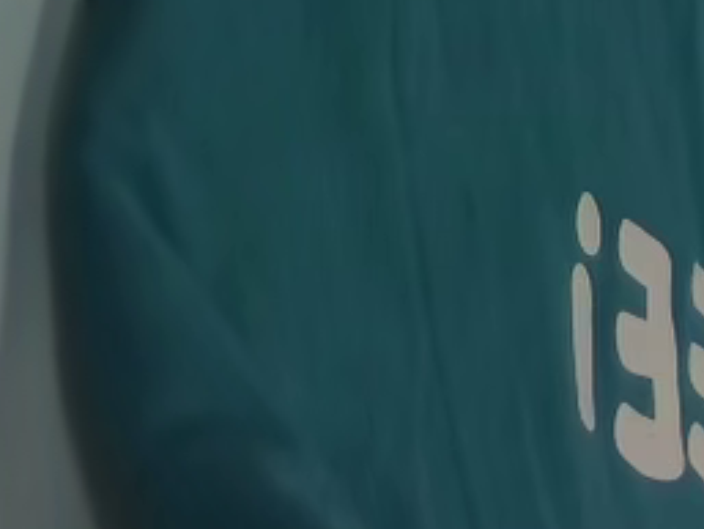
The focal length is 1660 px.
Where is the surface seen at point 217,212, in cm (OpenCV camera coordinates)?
(-1.9, -0.7, 23.3)

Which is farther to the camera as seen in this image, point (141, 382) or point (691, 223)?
point (691, 223)

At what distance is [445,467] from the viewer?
0.28m

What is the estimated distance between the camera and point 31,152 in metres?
0.22

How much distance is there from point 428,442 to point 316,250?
0.04m

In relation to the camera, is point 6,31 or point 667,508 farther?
point 667,508

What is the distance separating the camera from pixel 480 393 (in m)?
0.30

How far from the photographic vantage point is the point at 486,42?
12.68 inches

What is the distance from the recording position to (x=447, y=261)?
296mm

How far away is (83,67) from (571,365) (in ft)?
0.48

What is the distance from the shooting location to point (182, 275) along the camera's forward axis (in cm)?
21.9

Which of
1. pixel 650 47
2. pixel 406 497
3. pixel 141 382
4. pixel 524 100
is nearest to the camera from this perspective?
pixel 141 382

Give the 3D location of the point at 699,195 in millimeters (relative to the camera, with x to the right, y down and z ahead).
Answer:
(84, -17, 410)

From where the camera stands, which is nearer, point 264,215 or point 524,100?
point 264,215

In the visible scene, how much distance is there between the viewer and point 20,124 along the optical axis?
0.706 ft

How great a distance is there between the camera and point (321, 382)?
0.25 meters

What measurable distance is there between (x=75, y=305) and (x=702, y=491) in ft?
0.68

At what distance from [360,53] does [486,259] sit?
52 mm

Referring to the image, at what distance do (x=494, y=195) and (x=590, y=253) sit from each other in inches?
1.67

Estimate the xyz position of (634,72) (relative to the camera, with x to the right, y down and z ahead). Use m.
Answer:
(0.065, -0.044, 0.386)

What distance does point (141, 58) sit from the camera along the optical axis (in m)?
0.22

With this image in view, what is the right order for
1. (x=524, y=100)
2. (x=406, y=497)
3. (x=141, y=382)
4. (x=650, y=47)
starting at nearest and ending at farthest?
(x=141, y=382) → (x=406, y=497) → (x=524, y=100) → (x=650, y=47)

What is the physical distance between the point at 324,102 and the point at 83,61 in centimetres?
5.2
